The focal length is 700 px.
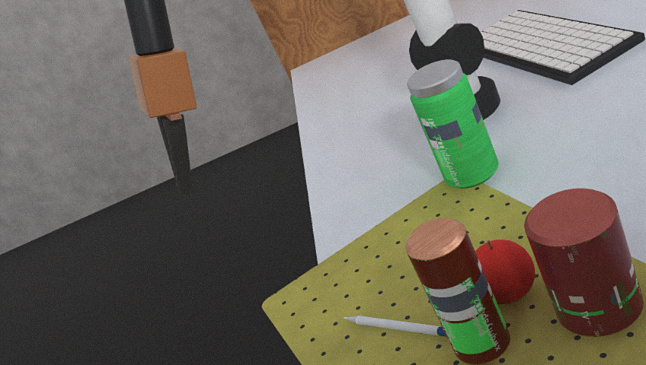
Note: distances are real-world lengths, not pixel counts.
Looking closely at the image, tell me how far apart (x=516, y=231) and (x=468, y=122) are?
0.471ft

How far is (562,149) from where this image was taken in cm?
85.4

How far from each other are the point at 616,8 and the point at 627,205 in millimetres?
516

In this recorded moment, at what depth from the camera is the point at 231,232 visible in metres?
2.584

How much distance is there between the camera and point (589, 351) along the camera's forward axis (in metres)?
0.591

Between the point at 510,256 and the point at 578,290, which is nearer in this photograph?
the point at 578,290

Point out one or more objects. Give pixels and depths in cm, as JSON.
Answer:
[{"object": "pen", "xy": [398, 325], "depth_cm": 70.6}, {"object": "jar", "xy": [452, 124], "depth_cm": 82.0}, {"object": "can", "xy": [458, 290], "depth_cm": 58.3}]

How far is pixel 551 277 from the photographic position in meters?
0.582

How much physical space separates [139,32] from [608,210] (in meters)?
0.488

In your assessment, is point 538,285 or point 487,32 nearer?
point 538,285

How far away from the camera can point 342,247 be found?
0.883 m

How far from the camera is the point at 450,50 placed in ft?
3.094

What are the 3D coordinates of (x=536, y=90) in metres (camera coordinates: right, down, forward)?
(0.305, -0.132, 1.005)

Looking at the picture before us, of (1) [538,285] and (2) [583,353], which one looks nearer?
(2) [583,353]

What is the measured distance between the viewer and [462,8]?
4.646 feet

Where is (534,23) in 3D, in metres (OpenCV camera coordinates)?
(0.348, -0.261, 1.157)

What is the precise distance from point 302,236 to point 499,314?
1.742 meters

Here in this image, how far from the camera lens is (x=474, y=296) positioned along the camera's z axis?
23.21 inches
